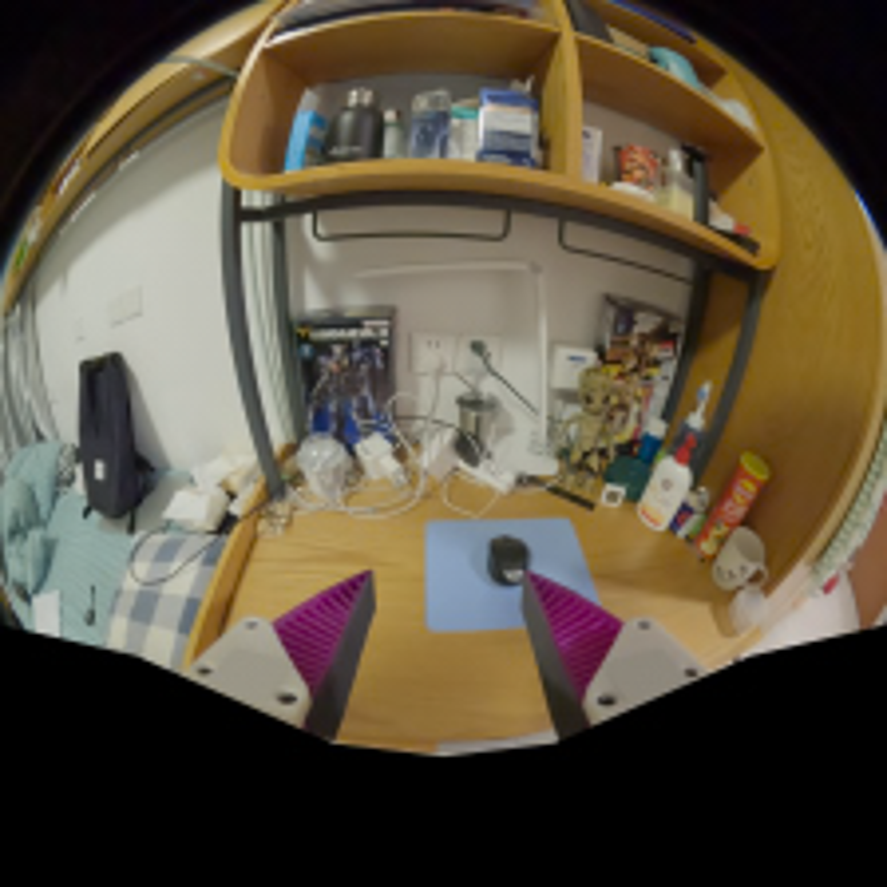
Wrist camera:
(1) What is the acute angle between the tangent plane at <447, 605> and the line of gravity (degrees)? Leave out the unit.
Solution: 89
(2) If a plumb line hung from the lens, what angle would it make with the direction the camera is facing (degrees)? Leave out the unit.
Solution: 54
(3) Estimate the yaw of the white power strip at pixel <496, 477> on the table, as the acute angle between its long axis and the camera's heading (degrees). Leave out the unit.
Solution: 52
